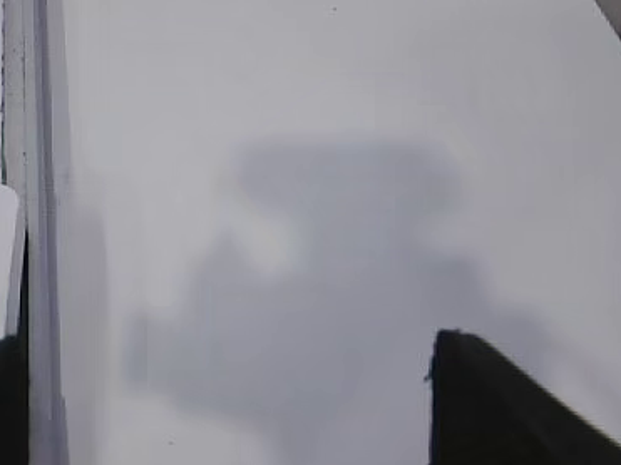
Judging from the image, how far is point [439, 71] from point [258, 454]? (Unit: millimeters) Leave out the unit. 224
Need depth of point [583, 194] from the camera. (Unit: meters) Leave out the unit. 0.390
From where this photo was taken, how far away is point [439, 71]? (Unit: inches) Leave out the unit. 17.0
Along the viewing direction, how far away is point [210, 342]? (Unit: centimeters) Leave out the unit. 33.6
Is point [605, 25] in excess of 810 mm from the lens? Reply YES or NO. NO
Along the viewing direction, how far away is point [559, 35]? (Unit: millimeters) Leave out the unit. 451
